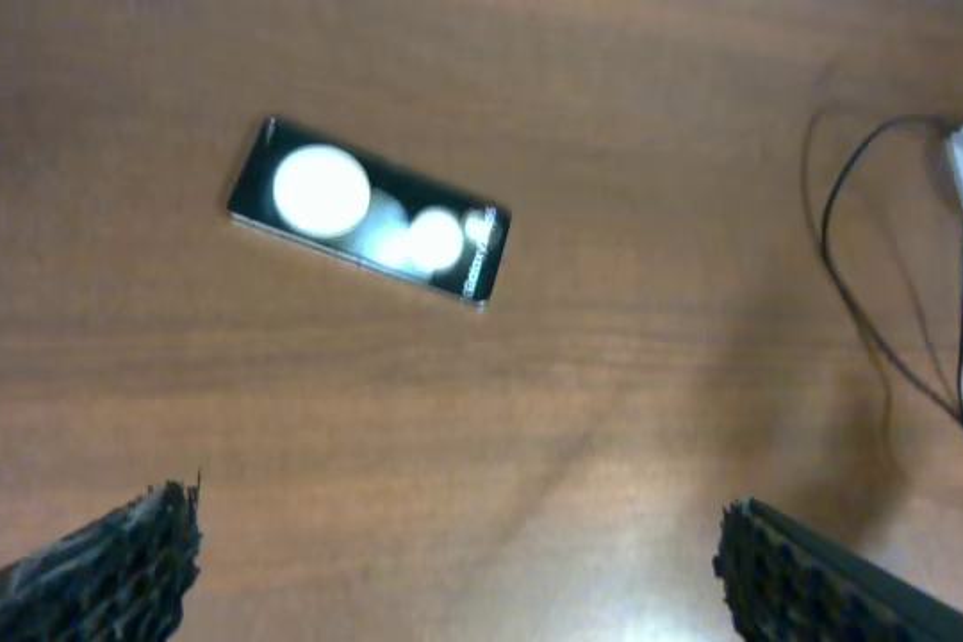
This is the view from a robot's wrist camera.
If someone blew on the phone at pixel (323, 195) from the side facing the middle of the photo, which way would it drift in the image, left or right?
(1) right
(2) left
2
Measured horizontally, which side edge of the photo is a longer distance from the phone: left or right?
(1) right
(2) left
1
